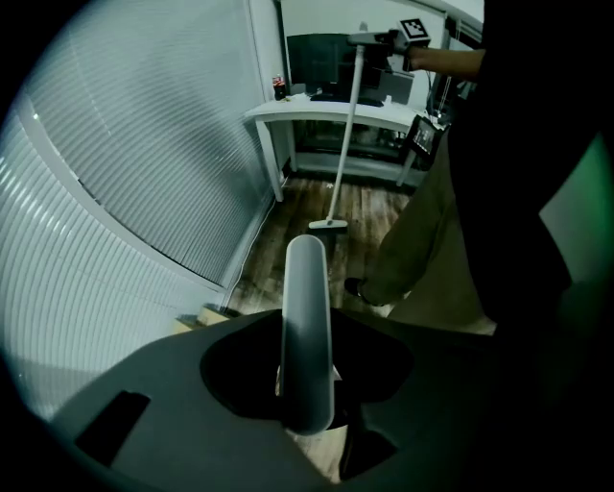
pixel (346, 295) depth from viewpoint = 814 millimeters
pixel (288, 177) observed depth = 1423 millimeters
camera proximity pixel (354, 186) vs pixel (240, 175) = pixel (240, 175)
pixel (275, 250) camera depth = 994 millimeters
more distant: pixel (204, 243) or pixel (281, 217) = pixel (281, 217)
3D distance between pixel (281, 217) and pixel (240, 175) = 454 millimeters
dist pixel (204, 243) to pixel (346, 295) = 828 millimeters
